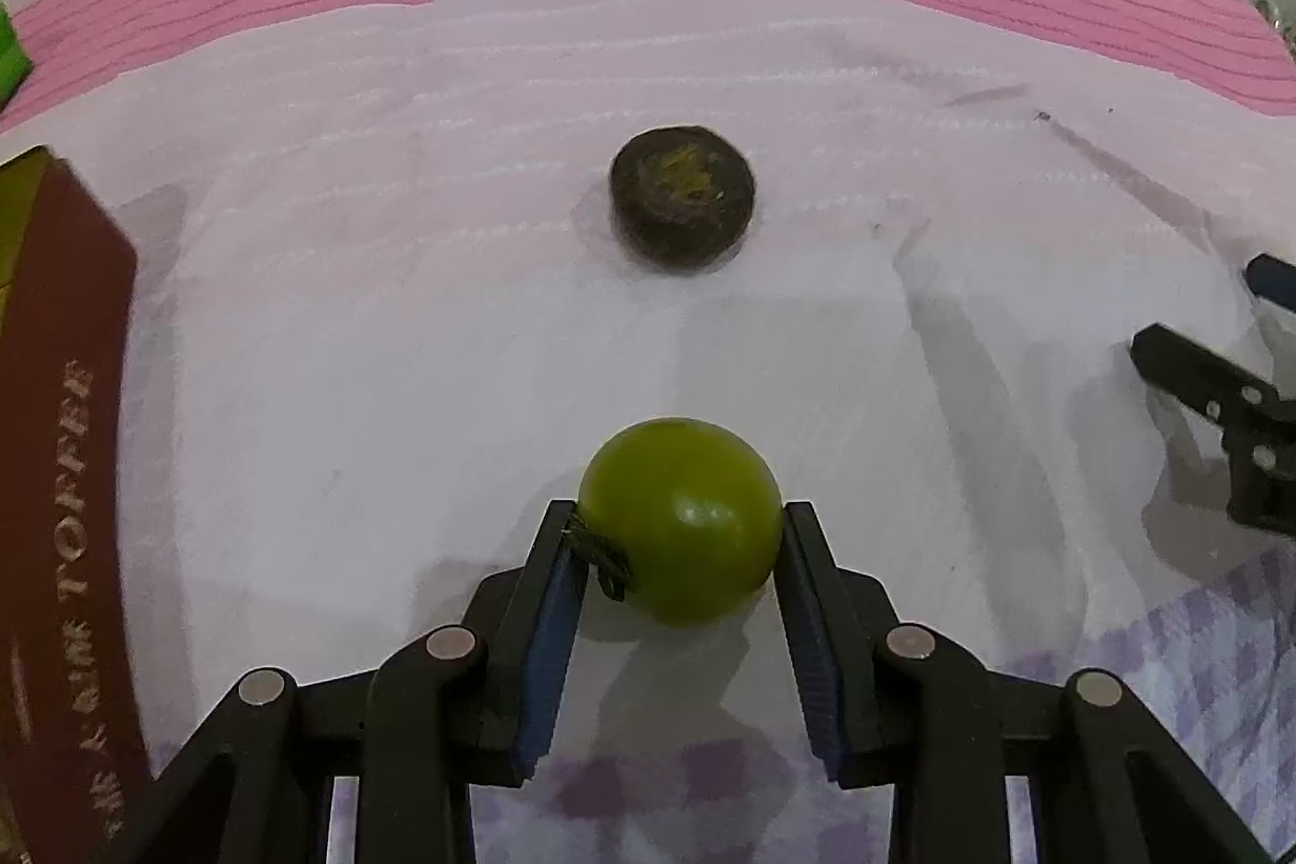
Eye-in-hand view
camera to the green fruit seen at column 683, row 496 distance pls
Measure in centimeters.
Estimated at 10.2 cm.
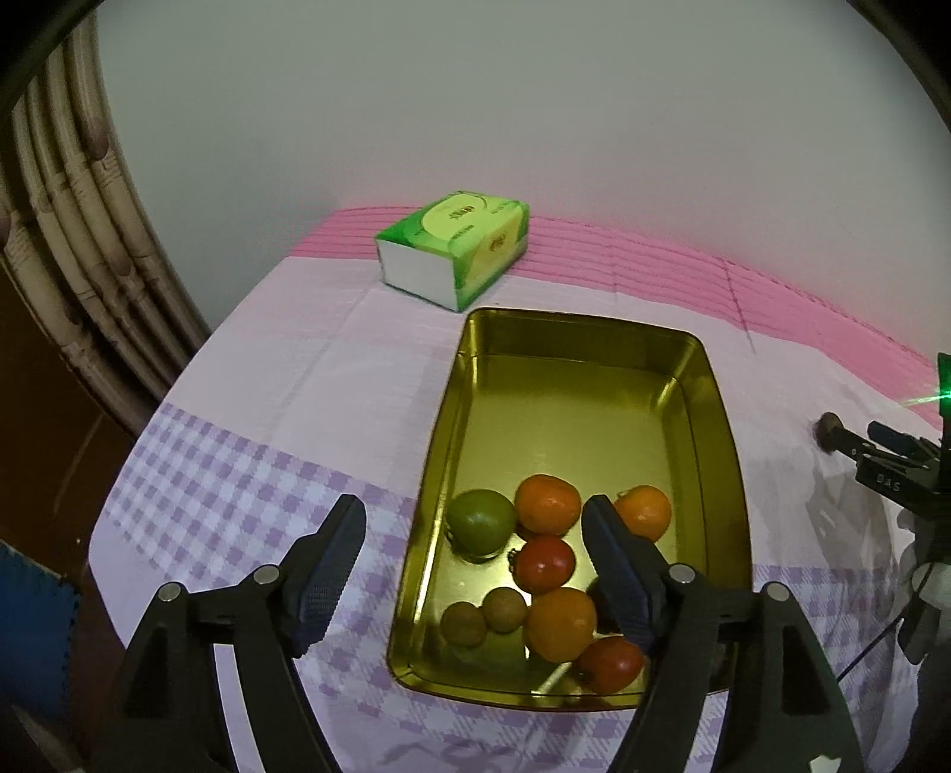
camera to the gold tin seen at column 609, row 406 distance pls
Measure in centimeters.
Estimated at 25.6 cm.
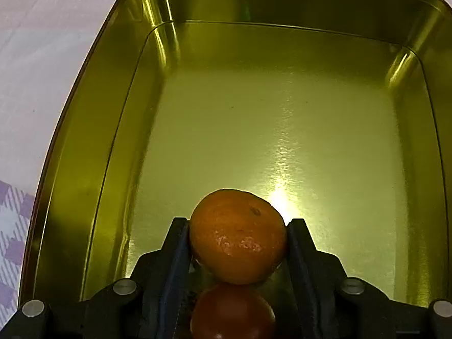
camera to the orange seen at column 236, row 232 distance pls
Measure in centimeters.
Estimated at 10.1 cm.
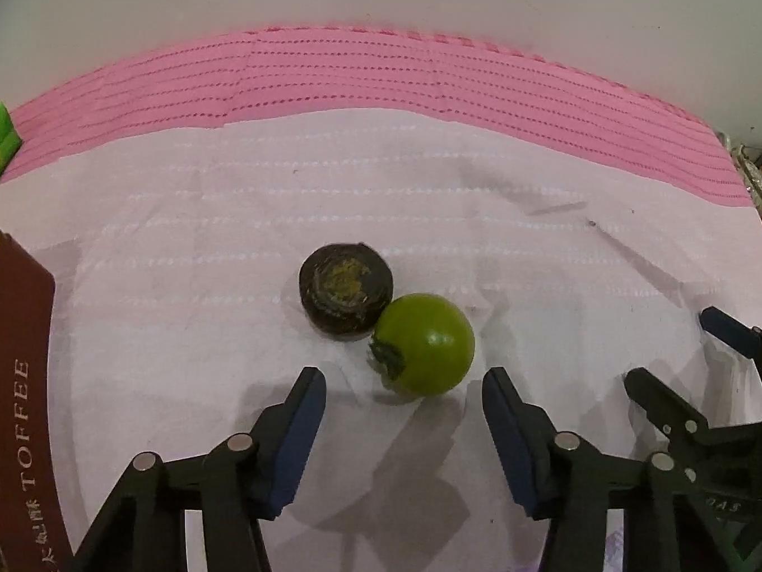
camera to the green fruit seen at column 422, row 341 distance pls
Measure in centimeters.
Estimated at 11.2 cm.
